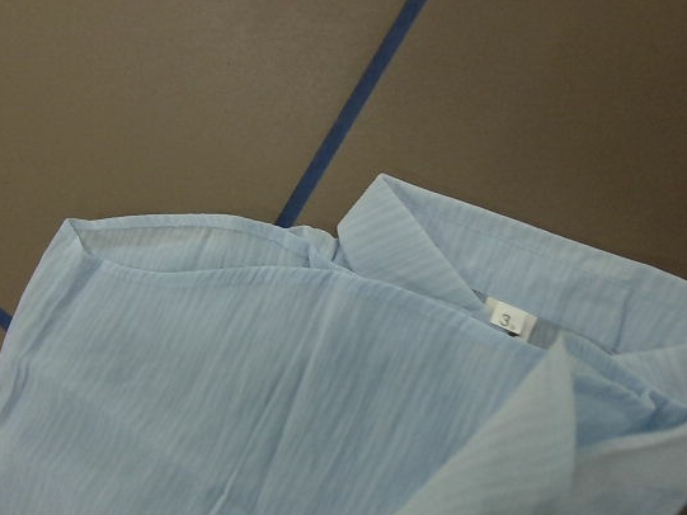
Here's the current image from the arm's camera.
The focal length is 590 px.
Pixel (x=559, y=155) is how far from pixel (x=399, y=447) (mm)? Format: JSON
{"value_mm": 167}
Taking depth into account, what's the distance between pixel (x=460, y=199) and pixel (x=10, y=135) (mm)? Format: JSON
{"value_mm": 302}
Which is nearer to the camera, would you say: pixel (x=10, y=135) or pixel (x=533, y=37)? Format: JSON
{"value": "pixel (x=533, y=37)"}
